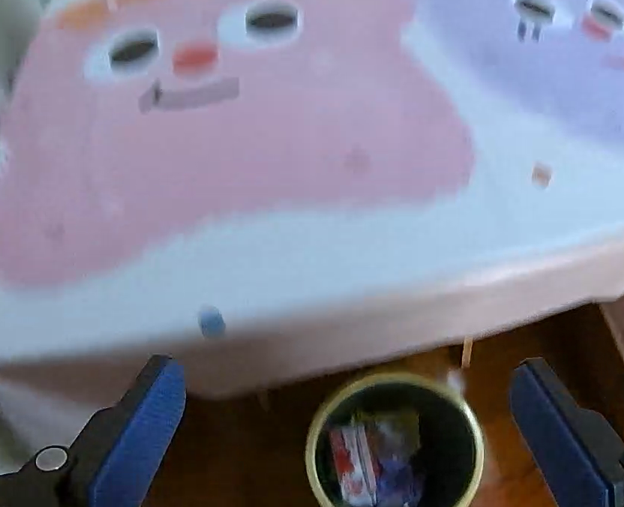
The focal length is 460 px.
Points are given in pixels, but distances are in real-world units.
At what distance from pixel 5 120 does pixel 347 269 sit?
1.015 ft

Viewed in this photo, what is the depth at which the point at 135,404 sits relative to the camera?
0.091 metres

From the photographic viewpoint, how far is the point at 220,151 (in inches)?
11.43

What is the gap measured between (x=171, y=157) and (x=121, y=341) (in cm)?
12.3

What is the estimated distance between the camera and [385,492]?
2.177ft

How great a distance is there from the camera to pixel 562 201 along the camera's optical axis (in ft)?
0.888

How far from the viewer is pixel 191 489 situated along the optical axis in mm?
758

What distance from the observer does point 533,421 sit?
0.094 metres

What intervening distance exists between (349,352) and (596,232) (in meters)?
0.184

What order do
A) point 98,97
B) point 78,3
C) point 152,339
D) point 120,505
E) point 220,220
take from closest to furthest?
point 120,505 → point 152,339 → point 220,220 → point 98,97 → point 78,3

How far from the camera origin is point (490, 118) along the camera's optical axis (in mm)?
302

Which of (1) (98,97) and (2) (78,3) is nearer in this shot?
(1) (98,97)

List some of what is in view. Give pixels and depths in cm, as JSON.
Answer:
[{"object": "round bin", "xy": [394, 455], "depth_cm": 69.3}, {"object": "cartoon cloth", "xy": [328, 135], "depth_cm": 29.5}]

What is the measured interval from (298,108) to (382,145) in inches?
2.55

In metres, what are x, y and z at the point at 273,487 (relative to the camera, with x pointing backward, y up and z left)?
(-0.765, -0.426, 0.076)

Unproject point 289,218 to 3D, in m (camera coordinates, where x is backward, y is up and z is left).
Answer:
(-0.267, 0.020, 0.013)

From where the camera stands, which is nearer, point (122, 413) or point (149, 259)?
point (122, 413)

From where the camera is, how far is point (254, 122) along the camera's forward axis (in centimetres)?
30.1
